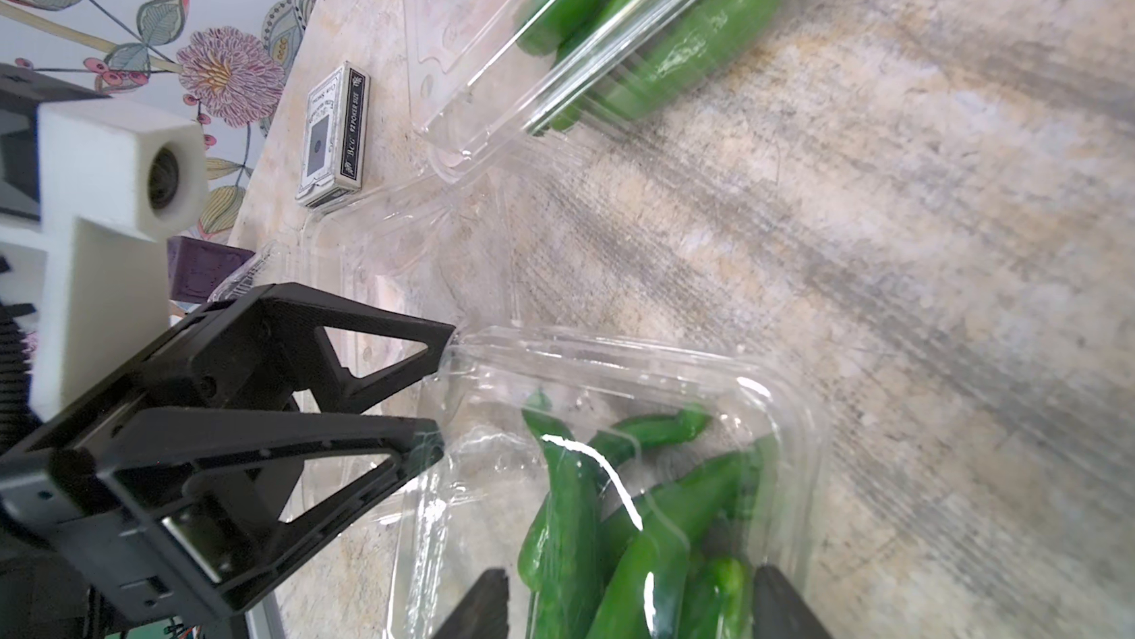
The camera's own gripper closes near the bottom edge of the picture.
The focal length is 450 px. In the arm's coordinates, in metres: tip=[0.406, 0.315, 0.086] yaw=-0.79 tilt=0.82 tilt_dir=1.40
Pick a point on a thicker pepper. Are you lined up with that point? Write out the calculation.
Thicker pepper: pixel (631, 632)
Spot straight below the gripper: (744, 535)
Gap right in the picture ≈ -0.013 m
Gap up in the picture ≈ -0.015 m
Picture right, in the arm's axes = (cos(yaw), sin(yaw)) = (cos(-0.79), sin(-0.79)) = (0.704, -0.710)
Picture up, in the arm's axes = (-sin(yaw), cos(yaw)) = (0.710, 0.704)
Move = gap right * picture right + gap up * picture up = -0.013 * (0.704, -0.710) + (-0.015) * (0.710, 0.704) = (-0.020, -0.001) m
New position = tip + move = (0.406, 0.315) + (-0.020, -0.001) = (0.386, 0.314) m
Distance to move = sqrt((-0.020)^2 + (-0.001)^2) = 0.02002 m
Lined up (within 0.02 m)? 0.02002 >= 0.02, so no
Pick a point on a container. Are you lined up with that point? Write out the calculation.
Container: pixel (491, 13)
Spot straight below the gripper: (744, 535)
Gap right in the picture ≈ -0.138 m
Gap up in the picture ≈ 0.258 m
Picture right, in the arm's axes = (cos(yaw), sin(yaw)) = (cos(-0.79), sin(-0.79)) = (0.704, -0.710)
Picture up, in the arm's axes = (-sin(yaw), cos(yaw)) = (0.710, 0.704)
Move = gap right * picture right + gap up * picture up = -0.138 * (0.704, -0.710) + 0.258 * (0.710, 0.704) = (0.086, 0.280) m
New position = tip + move = (0.406, 0.315) + (0.086, 0.280) = (0.492, 0.595) m
Distance to move = sqrt(0.086^2 + 0.280^2) = 0.293 m
Lined up (within 0.02 m)? 0.293 >= 0.02, so no
